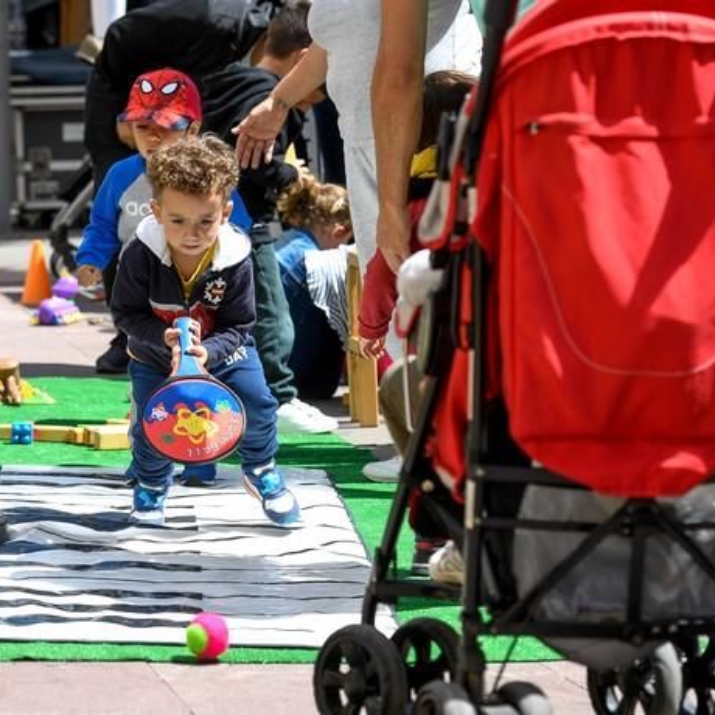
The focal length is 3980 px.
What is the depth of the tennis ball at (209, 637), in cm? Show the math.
Endpoints: (207, 612), (207, 662)
True size ≈ 11.6 cm
Apparent size = 662 - 612 = 50 px
Depth = focal length × true size / apparent size = 3980 × 11.6 / 50 = 923.4 cm
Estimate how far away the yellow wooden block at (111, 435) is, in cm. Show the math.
Endpoints: (88, 438), (129, 436)
True size ≈ 16.0 cm
Apparent size = √((129 - 88)² + (438 - 436)²) = 41 px
Depth = focal length × true size / apparent size = 3980 × 16.0 / 41 = 1553.2 cm
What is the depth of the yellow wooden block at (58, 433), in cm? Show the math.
Endpoints: (33, 433), (77, 434)
True size ≈ 17.2 cm
Apparent size = √((77 - 33)² + (434 - 433)²) = 44 px
Depth = focal length × true size / apparent size = 3980 × 17.2 / 44 = 1555.8 cm
